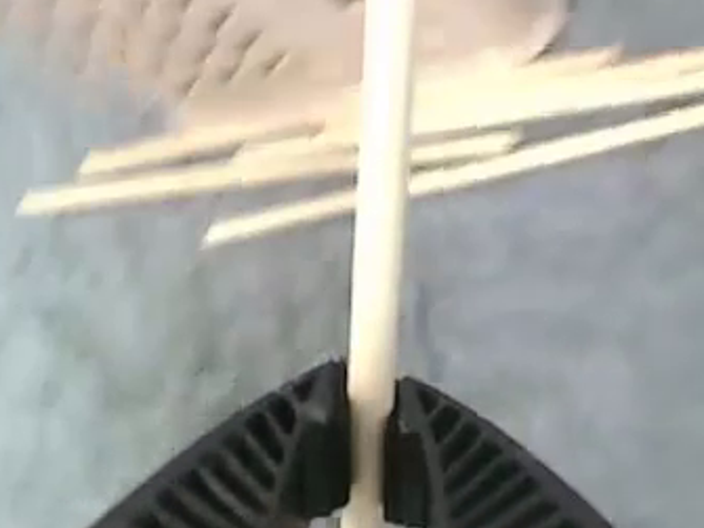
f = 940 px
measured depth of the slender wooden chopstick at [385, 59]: 11.2 cm
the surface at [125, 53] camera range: 27.7 cm
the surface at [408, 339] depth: 29.8 cm
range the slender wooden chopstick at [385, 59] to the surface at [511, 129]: 18.8 cm
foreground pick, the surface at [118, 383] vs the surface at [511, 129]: The surface at [511, 129]
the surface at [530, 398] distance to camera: 27.8 cm
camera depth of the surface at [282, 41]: 27.8 cm
